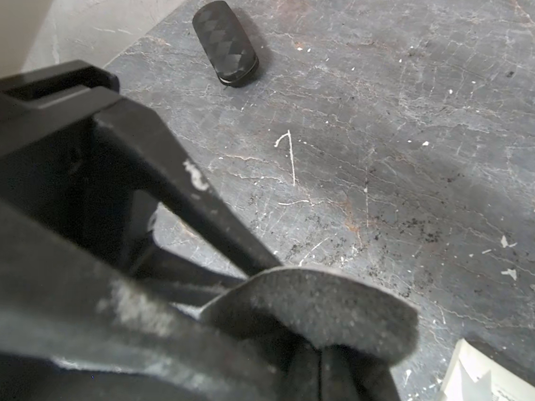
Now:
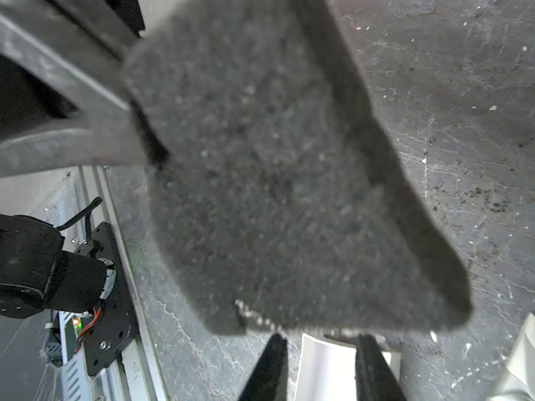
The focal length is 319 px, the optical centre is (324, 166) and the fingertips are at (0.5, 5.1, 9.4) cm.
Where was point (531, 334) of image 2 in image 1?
[464, 358]
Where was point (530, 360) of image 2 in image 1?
[464, 384]
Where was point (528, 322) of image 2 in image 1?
[460, 347]
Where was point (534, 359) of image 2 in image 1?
[467, 382]
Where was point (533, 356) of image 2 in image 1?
[467, 380]
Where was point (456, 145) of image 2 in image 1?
[394, 176]
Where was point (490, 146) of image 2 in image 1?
[424, 179]
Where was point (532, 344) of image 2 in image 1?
[465, 369]
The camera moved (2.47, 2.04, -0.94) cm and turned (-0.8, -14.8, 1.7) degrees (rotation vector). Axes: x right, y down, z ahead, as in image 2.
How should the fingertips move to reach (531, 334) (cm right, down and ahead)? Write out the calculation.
In image 1: (464, 358)
Lens distortion: small
Corrected for the turn = (464, 358) rotated by (0.8, 14.8, -1.7) degrees = (583, 378)
Shift in x = 583 - 531 = 52 px
Pixels from centre = 583 - 324 = 259 px
Depth = (focal length · move right - pixels from centre · move ahead) / shift = (319 · 2.47 - 259 · (-0.94)) / 52 = (787.93 - (-243.46)) / 52 = 1031.39 / 52 = 19.8 cm
Right of the camera ≈ 12.9 cm
Down from the camera ≈ 9.7 cm
Offset = (right, down, depth) - fingertips = (12.9, 9.7, 19.8) - (0.5, 5.1, 9.4) = (12.4, 4.6, 10.4) cm
Between the fingers? no
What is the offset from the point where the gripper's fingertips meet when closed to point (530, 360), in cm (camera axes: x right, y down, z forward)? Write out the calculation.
In image 1: (464, 384)
Lens distortion: small
Corrected for the turn = (464, 384) rotated by (0.8, 14.8, -1.7) degrees = (583, 408)
Shift in x = 583 - 530 = 53 px
Pixels from centre = 583 - 324 = 259 px
Depth = (focal length · move right - pixels from centre · move ahead) / shift = (319 · 2.47 - 259 · (-0.94)) / 53 = (787.93 - (-243.46)) / 53 = 1031.39 / 53 = 19.5 cm
Right of the camera ≈ 12.7 cm
Down from the camera ≈ 11.1 cm
Offset = (right, down, depth) - fingertips = (12.7, 11.1, 19.5) - (0.5, 5.1, 9.4) = (12.2, 6.0, 10.1) cm
Between the fingers? no
